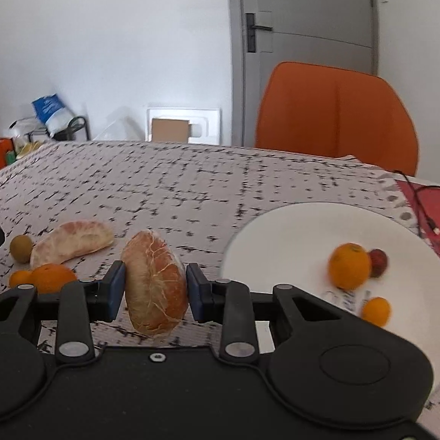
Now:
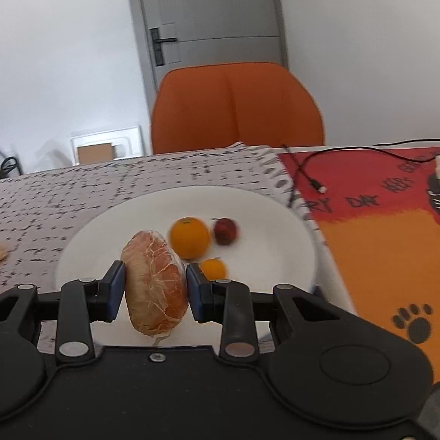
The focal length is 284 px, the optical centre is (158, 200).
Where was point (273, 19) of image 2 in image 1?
[368, 29]
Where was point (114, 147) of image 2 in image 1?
[191, 125]
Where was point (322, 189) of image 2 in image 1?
[437, 231]
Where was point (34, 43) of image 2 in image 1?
[121, 6]
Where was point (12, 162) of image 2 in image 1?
[80, 122]
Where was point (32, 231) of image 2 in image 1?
[145, 215]
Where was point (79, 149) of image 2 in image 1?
[154, 121]
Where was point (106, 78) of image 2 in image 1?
[194, 55]
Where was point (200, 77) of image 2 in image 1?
[310, 76]
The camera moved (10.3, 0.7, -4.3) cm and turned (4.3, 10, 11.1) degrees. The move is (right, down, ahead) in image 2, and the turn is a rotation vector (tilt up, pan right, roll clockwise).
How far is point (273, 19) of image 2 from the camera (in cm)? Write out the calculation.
Match in image 1: (368, 29)
Lens distortion: too large to triangulate
Depth by eye ≈ 133.5 cm
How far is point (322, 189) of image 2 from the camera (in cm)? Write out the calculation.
Match in image 1: (437, 231)
Lens distortion: too large to triangulate
Depth by eye ≈ 33.2 cm
